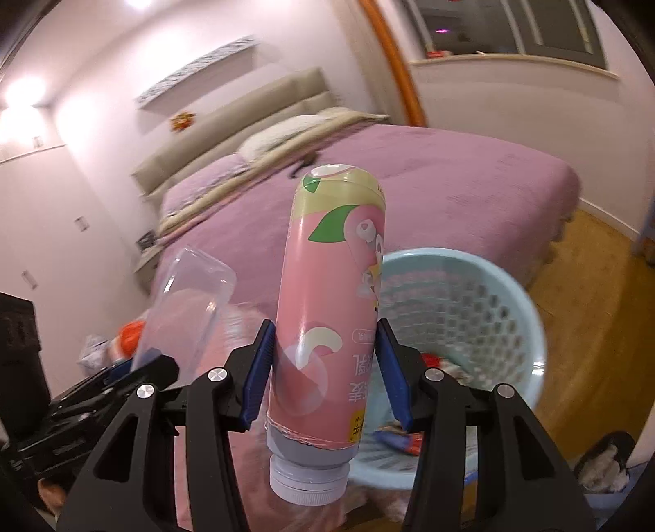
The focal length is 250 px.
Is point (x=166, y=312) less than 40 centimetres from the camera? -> yes
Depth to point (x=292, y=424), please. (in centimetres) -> 9.2
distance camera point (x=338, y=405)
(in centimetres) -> 9.5
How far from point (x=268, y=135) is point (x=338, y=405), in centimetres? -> 183.7
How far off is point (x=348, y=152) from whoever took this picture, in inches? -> 51.2
